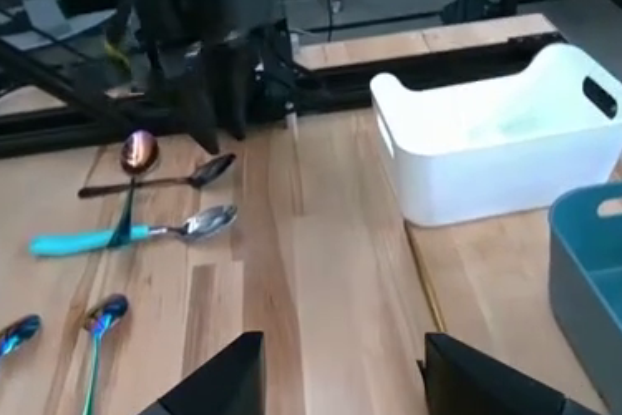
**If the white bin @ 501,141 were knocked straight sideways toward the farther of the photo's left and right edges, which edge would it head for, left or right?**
Left.

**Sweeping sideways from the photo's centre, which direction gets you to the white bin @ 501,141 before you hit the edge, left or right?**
Right.

